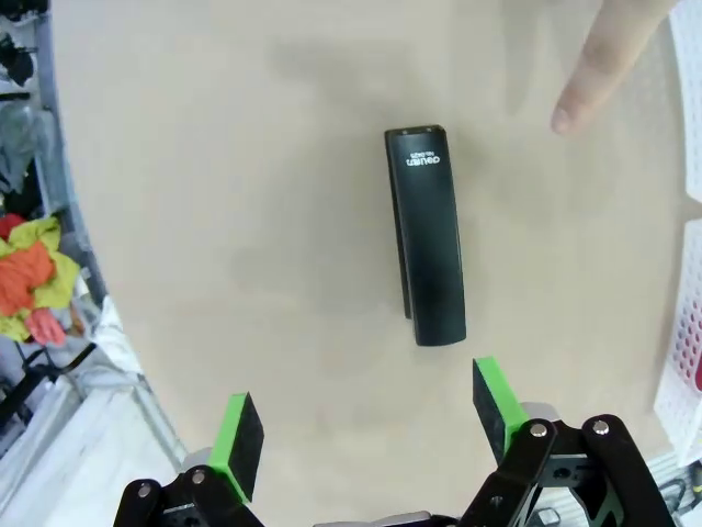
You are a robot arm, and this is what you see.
Which has the larger depth value, pixel [324, 115] or pixel [177, 414]? -> pixel [177, 414]
Camera distance of pixel [668, 149]? Round it. Say it as you would aloud. -> twenty-one centimetres
distance from camera to pixel [649, 87]? Round it. Say it as you would aloud. -> nineteen centimetres
Pixel [178, 214] is how far from the camera? Round it. Say it as you would aloud. -> twenty-four centimetres
Tell me the distance between pixel [324, 115] and pixel [649, 87]. Round it. Say it as you would aloud. -> twenty-two centimetres
Distance of pixel [205, 289] from the lens? Round it. Say it as you would aloud. -> twenty-six centimetres
What is the Euclidean distance between pixel [205, 289] and pixel [177, 414]? Round it. Say it as you would aloud. -> thirteen centimetres
is pixel [464, 64] closer than 10 centimetres to the camera
Answer yes or no. -> no
